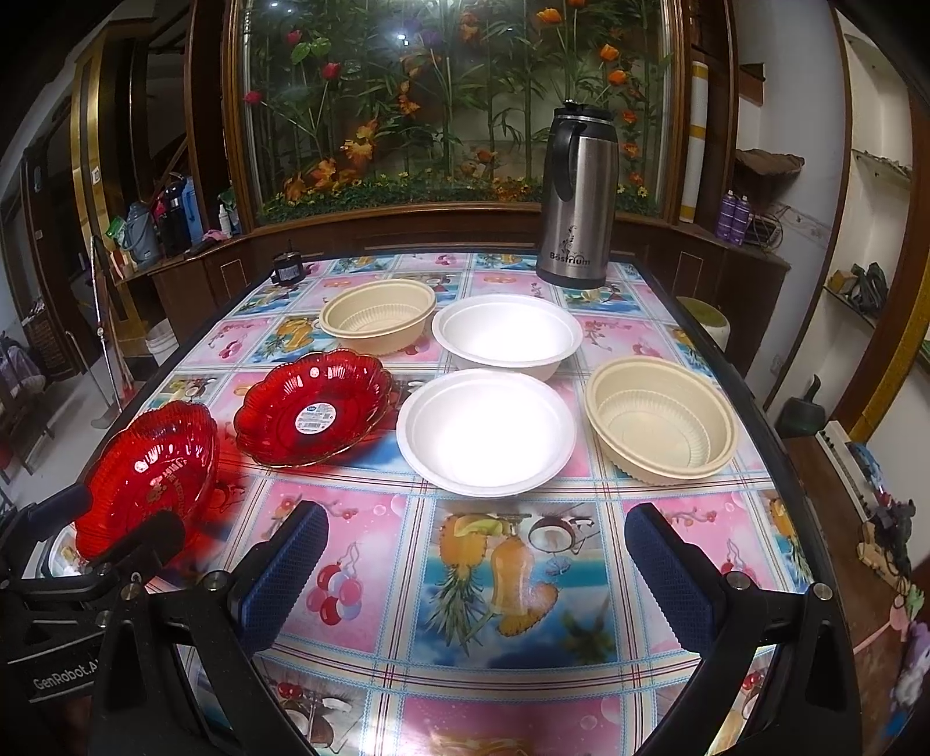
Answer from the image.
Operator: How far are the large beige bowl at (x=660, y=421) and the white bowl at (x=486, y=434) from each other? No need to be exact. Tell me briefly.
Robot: approx 7 inches
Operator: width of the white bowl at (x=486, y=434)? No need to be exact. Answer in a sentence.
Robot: It measures about 5 inches.
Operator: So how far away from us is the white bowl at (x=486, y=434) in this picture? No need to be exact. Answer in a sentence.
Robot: It's roughly 12 inches from the lens.
